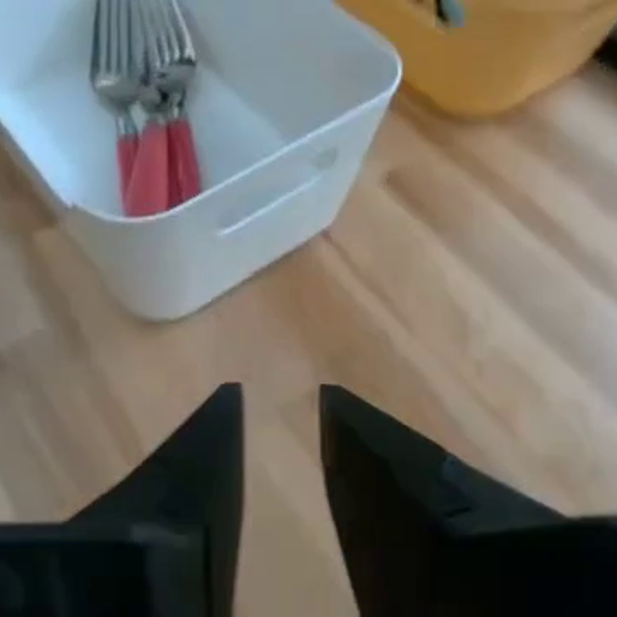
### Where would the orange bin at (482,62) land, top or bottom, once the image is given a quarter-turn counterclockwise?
top

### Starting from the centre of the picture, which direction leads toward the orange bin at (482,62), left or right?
right

